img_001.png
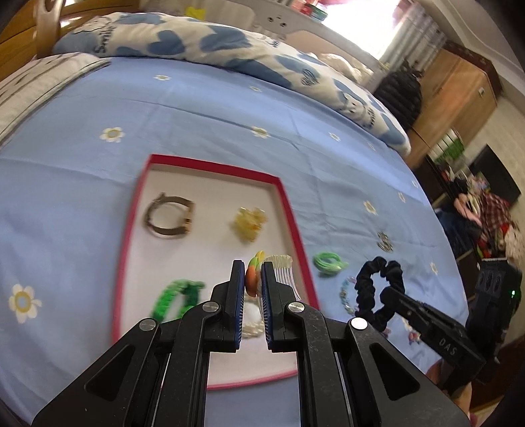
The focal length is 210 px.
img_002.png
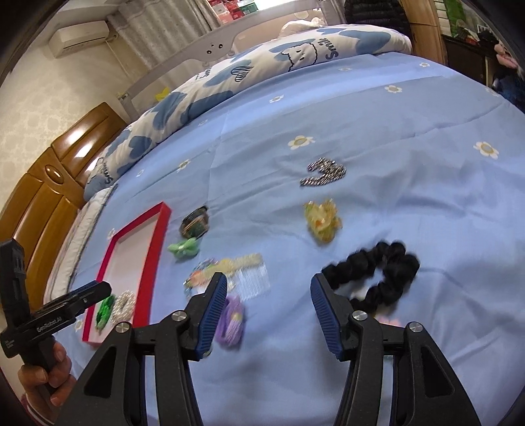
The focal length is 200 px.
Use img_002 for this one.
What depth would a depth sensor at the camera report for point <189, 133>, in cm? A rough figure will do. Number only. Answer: 69
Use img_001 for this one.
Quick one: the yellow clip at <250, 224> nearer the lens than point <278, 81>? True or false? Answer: True.
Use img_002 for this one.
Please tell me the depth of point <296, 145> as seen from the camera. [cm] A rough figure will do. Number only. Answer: 33
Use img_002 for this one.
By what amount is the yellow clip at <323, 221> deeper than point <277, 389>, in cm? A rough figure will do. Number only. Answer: 6
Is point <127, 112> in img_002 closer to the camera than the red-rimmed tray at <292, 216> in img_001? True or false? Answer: False.
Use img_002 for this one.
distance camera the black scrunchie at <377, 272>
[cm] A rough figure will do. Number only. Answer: 15
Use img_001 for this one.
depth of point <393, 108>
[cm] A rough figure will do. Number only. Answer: 173
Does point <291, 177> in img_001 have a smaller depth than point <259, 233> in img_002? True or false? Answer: False.
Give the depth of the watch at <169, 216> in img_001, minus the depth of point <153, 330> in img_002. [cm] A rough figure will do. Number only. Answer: 17
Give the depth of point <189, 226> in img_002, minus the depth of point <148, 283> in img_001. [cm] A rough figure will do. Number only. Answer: 11
